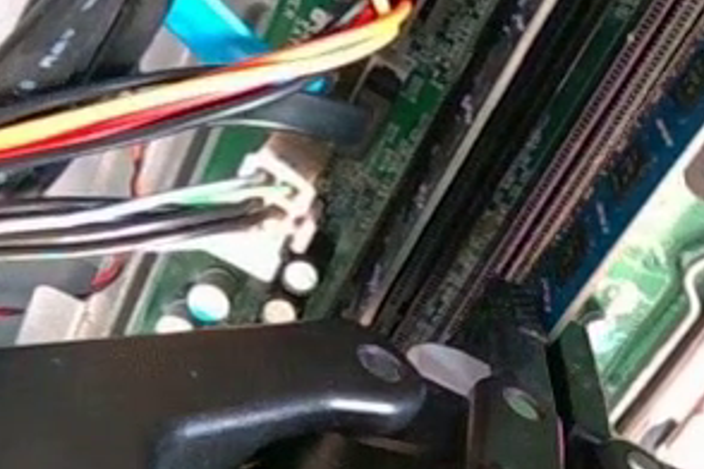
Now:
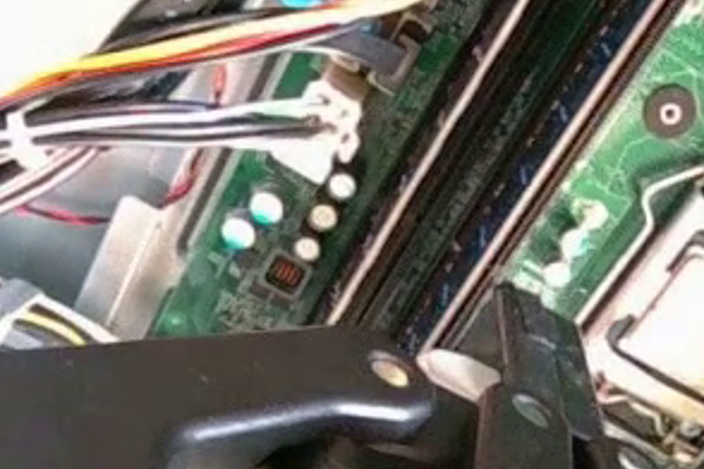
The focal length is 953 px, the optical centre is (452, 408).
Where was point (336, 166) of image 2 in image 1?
[289, 256]
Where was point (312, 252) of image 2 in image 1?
hidden
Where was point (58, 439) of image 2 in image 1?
on the gripper
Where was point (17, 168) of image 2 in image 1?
out of view
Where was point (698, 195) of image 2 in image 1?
out of view
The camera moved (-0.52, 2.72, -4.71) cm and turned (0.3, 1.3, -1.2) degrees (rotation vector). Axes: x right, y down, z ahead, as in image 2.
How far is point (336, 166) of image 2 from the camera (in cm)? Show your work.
Match in image 1: (289, 256)
Lens distortion: small
With the camera's turn undone = (289, 256) rotated by (-0.3, -1.3, 1.2) degrees = (270, 257)
Parallax in y = 257 - 166 = 91 px
Pixels from centre = 257 - 408 = -151 px
Depth = (focal length × move down - pixels from centre × move ahead) / parallax = (953 × 2.72 - (-151) × (-4.71)) / 91 = (2592.16 - 711.21) / 91 = 1880.95 / 91 = 20.7 cm
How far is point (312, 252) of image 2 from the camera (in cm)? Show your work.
Match in image 1: hidden, so can't triangulate
Estimated depth ≈ 22.5 cm
